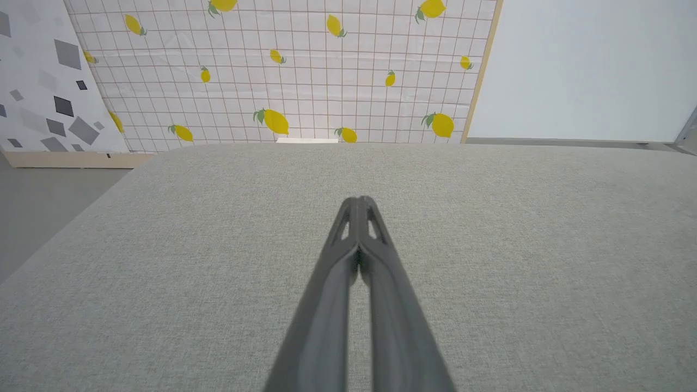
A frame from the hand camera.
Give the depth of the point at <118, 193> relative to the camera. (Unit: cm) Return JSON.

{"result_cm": 32.6}

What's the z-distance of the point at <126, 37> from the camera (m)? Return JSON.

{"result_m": 0.720}

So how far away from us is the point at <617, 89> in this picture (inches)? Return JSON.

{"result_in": 37.9}

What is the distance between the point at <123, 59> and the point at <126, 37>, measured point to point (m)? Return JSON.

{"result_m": 0.066}

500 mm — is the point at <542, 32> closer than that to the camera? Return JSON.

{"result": false}

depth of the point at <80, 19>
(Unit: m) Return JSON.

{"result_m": 0.688}

